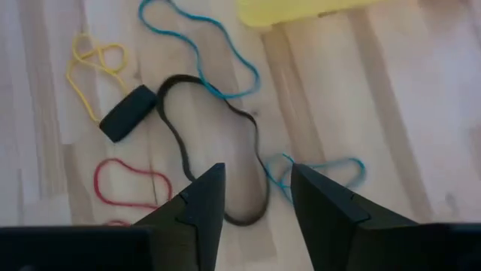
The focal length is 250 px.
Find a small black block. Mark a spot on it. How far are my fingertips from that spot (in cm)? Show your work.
Where the fingertips would meet: pixel (263, 175), depth ≈ 10.9 cm
Small black block: pixel (129, 112), depth ≈ 21.4 cm
Ahead = object depth - fingertip depth = 21.4 - 10.9 = 10.5 cm
Right of the fingertips ≈ -10.7 cm
Down from the fingertips ≈ -3.7 cm
Straight-line distance = √(ahead² + right² + down²) = √(10.5² + (-10.7)² + (-3.7)²) = 15.4 cm
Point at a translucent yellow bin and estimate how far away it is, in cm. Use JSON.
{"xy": [261, 12], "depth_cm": 22.9}
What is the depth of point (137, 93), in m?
0.218
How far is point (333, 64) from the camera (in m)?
0.218
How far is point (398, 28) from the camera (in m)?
0.216
